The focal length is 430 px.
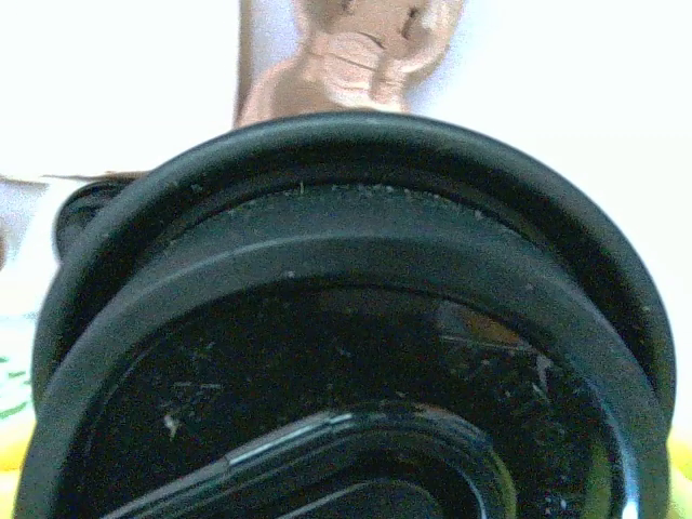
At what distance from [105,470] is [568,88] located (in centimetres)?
38.3

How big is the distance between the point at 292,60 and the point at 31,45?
212mm

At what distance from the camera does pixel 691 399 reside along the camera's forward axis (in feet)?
1.091

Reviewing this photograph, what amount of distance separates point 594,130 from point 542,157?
0.046 m

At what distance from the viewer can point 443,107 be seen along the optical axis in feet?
1.100

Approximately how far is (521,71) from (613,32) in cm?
7.8

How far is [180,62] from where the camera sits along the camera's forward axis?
12.21 inches

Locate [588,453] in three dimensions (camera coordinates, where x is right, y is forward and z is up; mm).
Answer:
(37, 63, -29)

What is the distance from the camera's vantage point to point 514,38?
0.333m

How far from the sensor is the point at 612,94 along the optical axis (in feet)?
1.090

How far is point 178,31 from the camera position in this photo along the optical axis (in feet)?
1.015

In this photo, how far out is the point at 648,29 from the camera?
13.02 inches

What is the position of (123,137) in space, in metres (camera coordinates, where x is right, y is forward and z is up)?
(-0.164, 0.315, 0.091)

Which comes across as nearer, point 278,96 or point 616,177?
point 278,96

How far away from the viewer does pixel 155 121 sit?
31.3 centimetres

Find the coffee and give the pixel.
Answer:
[346, 356]

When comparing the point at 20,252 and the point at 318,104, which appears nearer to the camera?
the point at 318,104
